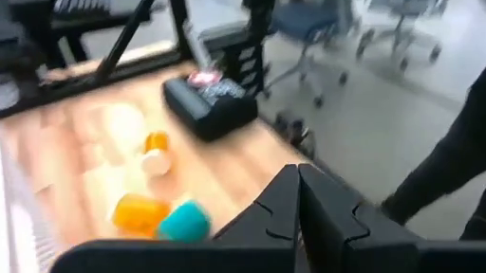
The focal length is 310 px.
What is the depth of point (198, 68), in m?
0.792
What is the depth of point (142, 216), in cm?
38.9
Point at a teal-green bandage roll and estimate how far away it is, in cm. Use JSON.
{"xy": [184, 227], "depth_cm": 37.2}
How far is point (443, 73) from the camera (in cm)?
245.1
